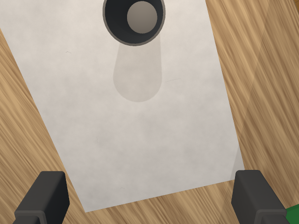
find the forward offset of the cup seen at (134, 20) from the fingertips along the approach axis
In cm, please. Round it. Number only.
35
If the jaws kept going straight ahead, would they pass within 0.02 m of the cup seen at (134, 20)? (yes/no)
no
